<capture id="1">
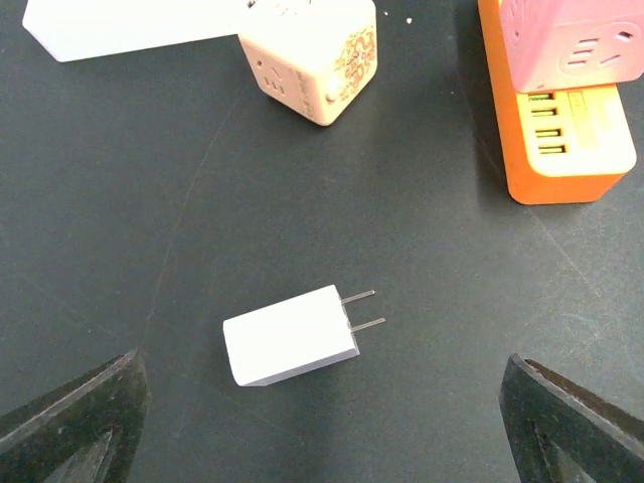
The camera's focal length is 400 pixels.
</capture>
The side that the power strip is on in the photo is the right.
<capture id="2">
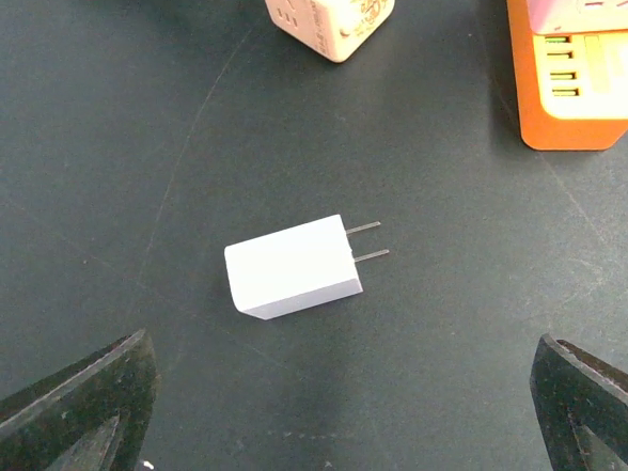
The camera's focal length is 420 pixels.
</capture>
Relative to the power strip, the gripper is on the left.
